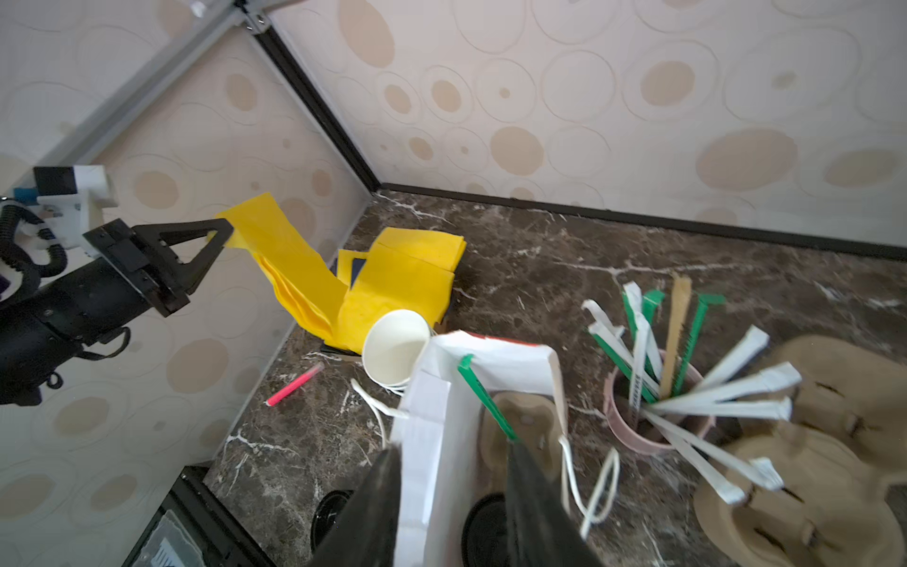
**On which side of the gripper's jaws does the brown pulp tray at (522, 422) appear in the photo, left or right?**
Right.

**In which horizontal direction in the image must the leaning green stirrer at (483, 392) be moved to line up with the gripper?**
Left.

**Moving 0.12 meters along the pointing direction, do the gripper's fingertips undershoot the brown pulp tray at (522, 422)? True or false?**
True.

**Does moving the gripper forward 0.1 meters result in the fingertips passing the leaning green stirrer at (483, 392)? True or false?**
False.

